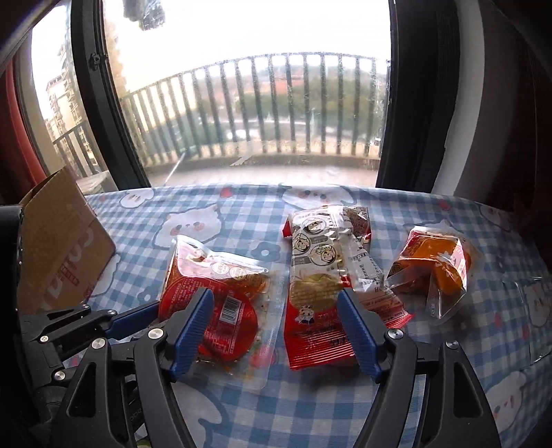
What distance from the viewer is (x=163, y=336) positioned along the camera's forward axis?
69 millimetres

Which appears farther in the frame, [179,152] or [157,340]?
[179,152]

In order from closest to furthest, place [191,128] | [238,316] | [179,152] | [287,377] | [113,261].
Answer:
[287,377] < [238,316] < [113,261] < [191,128] < [179,152]

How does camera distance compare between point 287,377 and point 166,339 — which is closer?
point 166,339

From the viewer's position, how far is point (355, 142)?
447 millimetres

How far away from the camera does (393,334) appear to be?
2.82 inches

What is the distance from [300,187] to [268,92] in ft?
0.88

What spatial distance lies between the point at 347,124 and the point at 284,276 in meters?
0.40

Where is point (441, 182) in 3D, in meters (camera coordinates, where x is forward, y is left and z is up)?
(0.347, -0.362, 0.117)

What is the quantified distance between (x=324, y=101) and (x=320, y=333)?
0.45m

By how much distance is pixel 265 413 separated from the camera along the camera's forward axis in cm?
12.0

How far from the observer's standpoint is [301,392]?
13.1cm

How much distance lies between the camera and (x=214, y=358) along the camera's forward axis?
150mm

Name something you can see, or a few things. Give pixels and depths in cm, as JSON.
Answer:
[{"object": "long white-and-red pack", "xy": [321, 275], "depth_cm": 15.8}, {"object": "small orange pack", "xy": [434, 269], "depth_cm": 14.6}, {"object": "balcony railing", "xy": [262, 113], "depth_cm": 43.8}]

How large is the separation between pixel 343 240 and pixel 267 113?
1.300ft

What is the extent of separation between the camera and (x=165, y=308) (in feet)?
0.47

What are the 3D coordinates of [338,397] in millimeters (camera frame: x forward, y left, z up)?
(123, -49, -125)

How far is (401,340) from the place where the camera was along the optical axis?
0.220ft
